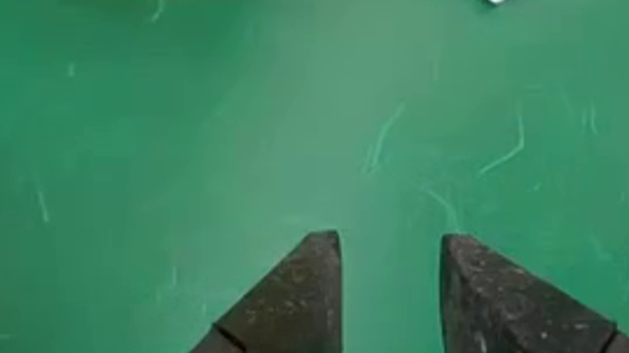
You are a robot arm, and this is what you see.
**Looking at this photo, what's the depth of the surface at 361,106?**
It's about 334 millimeters away.

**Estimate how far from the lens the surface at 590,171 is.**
The depth is 363 millimeters.

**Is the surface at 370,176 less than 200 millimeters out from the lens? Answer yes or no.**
no

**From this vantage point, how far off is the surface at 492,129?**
That's 351 millimeters.

